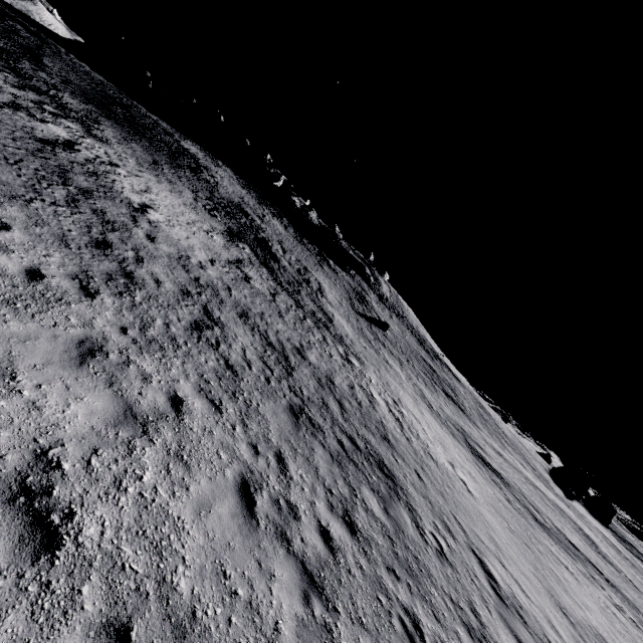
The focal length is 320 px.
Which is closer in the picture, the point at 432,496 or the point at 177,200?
the point at 432,496

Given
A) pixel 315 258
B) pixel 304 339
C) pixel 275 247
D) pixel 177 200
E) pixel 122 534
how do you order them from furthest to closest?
1. pixel 315 258
2. pixel 275 247
3. pixel 177 200
4. pixel 304 339
5. pixel 122 534

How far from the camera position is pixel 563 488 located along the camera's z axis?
214 feet

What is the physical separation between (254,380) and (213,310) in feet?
12.6

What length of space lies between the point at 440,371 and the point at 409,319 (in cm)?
1880

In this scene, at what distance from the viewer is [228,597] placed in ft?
13.9

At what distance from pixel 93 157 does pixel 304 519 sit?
2070 cm

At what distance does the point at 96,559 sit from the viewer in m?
3.60

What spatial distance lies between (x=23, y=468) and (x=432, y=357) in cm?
6026

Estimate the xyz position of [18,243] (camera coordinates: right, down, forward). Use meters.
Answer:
(-6.97, -1.79, 7.40)

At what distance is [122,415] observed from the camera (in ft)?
17.9

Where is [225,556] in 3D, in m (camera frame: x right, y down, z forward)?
(-1.40, 3.42, 4.69)

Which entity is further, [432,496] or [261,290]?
[261,290]

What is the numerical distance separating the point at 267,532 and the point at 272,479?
129cm

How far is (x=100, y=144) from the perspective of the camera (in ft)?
67.1

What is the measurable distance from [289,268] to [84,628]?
29886 mm

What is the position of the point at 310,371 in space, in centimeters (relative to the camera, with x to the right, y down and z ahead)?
(-48, 224, 1451)

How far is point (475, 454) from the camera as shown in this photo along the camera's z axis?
27281 millimetres

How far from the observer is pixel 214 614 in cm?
397

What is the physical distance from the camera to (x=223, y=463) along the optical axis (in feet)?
20.4

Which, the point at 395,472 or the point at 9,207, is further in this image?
the point at 395,472

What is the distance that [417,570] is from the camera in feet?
25.6

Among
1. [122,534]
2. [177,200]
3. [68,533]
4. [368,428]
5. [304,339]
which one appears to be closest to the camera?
[68,533]
